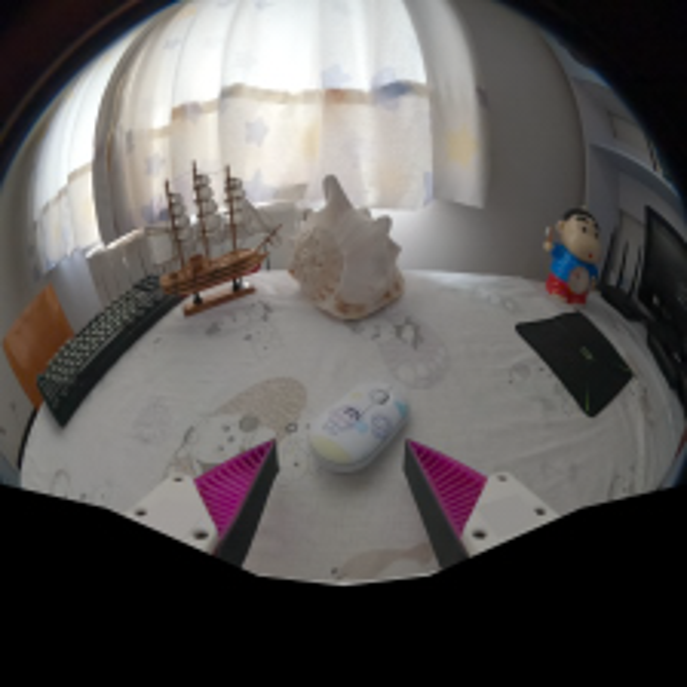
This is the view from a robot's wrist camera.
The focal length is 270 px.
Looking at the surface at 348,124 and the surface at 559,351, the camera sits closer to the surface at 559,351.
Taking depth into account, the surface at 406,286 and the surface at 372,553 are 0.413 meters apart.
In this image, the depth of the surface at 406,286 is roughly 0.462 meters.
The distance of the surface at 225,188 from the surface at 369,271 is about 0.261 meters.
The distance of the surface at 559,351 from the surface at 387,486 is about 0.333 meters.
The distance from the camera to the surface at 225,188 exceeds that to the surface at 372,553 by 0.193 meters.
